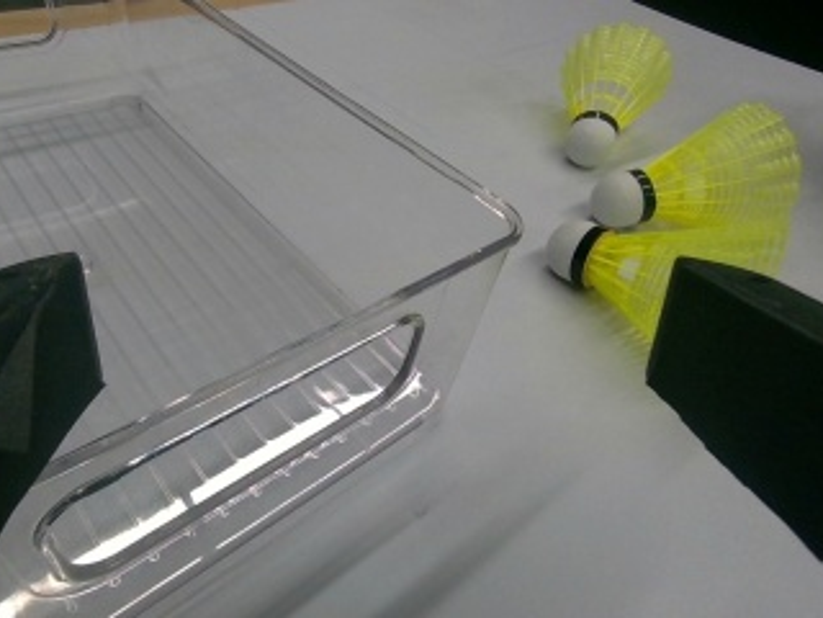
In camera coordinates, the yellow shuttlecock at [618, 65] has a depth of 0.315m.
The breadth of the yellow shuttlecock at [618, 65] is about 0.068m.
